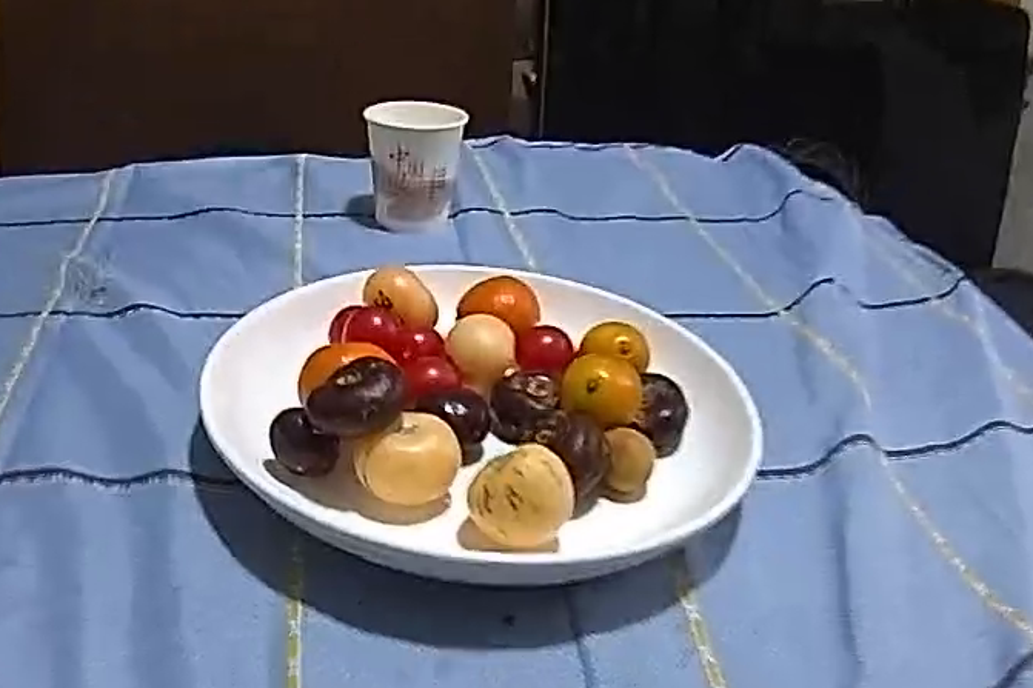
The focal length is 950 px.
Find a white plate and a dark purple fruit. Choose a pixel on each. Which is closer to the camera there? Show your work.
White plate: at (248, 376), depth ≈ 45.4 cm
Dark purple fruit: at (359, 397), depth ≈ 37.4 cm
Depths: 37.4 < 45.4
Closer: dark purple fruit
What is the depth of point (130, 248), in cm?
63.4
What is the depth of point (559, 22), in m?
1.323
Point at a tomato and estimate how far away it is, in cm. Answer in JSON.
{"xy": [505, 299], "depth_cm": 48.5}
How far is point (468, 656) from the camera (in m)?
0.344
